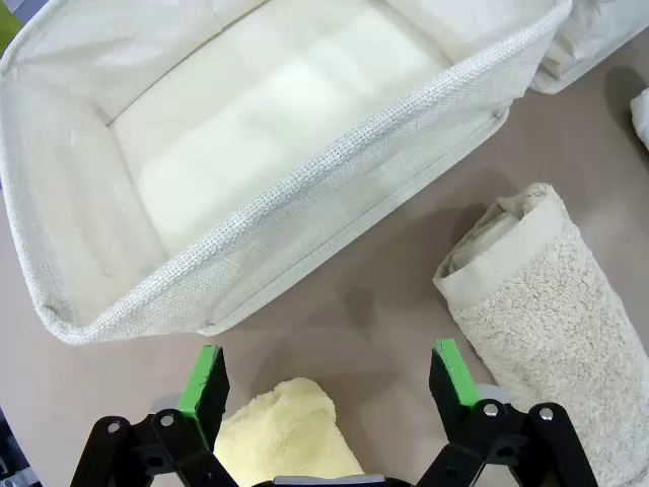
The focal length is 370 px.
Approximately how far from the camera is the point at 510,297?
0.524ft

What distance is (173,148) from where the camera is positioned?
267mm

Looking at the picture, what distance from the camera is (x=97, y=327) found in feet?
0.38

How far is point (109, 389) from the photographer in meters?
0.26

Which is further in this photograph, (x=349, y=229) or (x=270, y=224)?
(x=349, y=229)

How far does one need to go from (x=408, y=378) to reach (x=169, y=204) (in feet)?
0.70

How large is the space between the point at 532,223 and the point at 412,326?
0.352ft

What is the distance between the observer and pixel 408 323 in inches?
9.18

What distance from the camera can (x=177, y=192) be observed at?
0.26 meters

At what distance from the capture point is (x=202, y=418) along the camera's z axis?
98mm

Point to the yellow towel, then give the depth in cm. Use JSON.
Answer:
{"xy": [280, 432], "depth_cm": 17.1}

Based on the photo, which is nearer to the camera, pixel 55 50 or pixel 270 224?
pixel 270 224

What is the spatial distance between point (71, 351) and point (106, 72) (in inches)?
9.31

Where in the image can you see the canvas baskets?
[336, 202]

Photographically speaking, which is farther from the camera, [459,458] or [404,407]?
[404,407]

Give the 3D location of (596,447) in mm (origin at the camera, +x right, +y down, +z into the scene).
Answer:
(147, 107, 137)

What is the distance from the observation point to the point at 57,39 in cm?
17.0

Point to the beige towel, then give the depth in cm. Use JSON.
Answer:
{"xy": [547, 304], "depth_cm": 15.1}

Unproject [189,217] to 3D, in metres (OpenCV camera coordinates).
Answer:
(-0.099, -0.023, 0.258)

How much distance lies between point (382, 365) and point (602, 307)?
0.463ft
